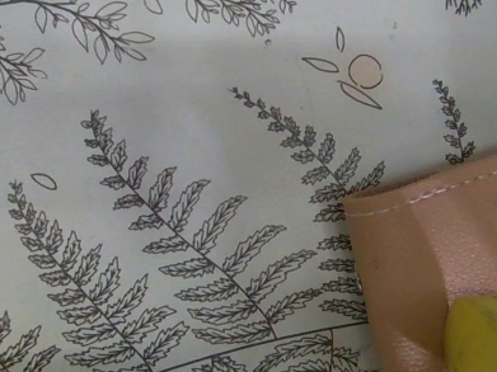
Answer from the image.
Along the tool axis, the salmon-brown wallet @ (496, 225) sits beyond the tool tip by 0.9 cm.
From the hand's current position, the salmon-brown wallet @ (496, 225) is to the right.
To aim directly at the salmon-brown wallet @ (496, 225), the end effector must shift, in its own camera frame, up.
